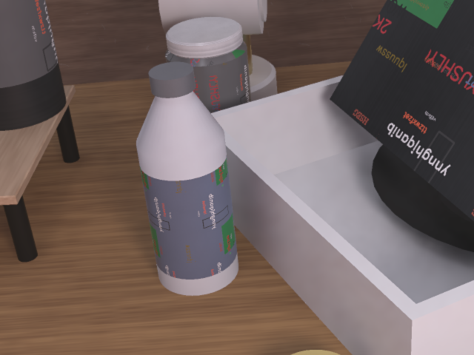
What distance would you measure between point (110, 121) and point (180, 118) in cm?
33.8

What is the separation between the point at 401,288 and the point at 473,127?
0.407ft

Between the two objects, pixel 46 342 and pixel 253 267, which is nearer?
pixel 46 342

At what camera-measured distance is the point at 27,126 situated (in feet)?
2.323

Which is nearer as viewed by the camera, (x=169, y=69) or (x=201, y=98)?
(x=169, y=69)

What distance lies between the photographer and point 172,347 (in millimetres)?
554

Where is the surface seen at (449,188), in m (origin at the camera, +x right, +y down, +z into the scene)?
(0.150, 0.008, 0.575)

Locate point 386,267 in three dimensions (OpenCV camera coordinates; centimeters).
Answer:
(11.1, 6.7, 60.3)

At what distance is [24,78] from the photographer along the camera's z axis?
2.260 ft

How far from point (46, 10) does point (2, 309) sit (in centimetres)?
25.9

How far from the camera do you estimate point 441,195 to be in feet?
2.207

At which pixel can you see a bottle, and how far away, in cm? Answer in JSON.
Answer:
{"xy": [187, 186], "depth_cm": 55.2}

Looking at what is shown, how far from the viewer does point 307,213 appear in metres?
0.544

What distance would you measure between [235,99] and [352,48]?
0.501 meters

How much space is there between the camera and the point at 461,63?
59.0 centimetres

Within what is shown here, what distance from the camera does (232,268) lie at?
0.607 meters

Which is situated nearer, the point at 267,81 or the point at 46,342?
the point at 46,342

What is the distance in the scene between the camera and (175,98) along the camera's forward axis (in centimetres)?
53.8
